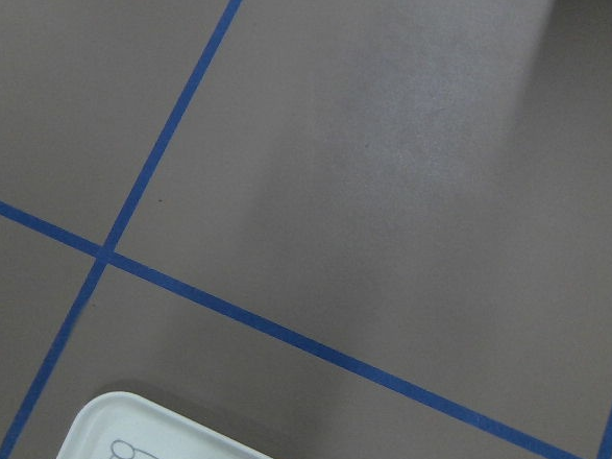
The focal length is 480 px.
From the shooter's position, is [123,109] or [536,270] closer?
[536,270]

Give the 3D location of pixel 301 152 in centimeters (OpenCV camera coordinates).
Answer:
(-0.3, -6.2, 39.1)

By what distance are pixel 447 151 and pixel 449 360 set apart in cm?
16.4

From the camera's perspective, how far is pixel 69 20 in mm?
415

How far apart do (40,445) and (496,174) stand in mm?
406

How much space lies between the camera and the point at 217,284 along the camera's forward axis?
372 mm

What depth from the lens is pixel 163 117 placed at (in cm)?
39.8

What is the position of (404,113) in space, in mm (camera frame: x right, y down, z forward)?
(80, -96, 397)

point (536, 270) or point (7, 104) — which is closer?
point (536, 270)

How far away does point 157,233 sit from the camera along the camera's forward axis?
38.0 cm

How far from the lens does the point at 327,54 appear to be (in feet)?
1.335

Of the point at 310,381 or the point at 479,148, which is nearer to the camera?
the point at 310,381

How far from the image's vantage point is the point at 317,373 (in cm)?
36.0

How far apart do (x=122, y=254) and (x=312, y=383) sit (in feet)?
0.585

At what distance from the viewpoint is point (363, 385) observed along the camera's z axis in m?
0.358

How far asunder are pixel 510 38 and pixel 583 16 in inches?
2.63

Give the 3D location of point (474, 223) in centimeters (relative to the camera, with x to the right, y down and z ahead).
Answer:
(13.2, -0.4, 38.0)

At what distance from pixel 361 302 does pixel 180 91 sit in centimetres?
22.8

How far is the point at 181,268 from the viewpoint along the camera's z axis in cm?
37.5

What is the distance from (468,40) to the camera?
0.408 m

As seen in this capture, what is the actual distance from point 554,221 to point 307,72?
0.232 meters
